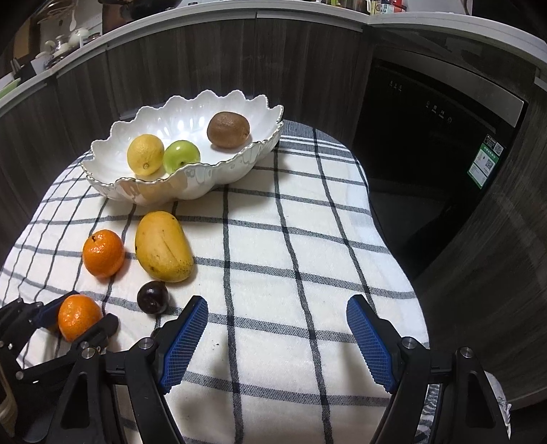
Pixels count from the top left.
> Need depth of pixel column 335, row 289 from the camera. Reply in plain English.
The distance between the lens and pixel column 335, row 289 is 17.3 cm.
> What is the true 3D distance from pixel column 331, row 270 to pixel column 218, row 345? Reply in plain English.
Going straight from pixel column 331, row 270 to pixel column 218, row 345 covers 11.2 cm.
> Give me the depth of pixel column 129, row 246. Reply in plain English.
From the lens, pixel column 129, row 246 is about 19.5 cm away.
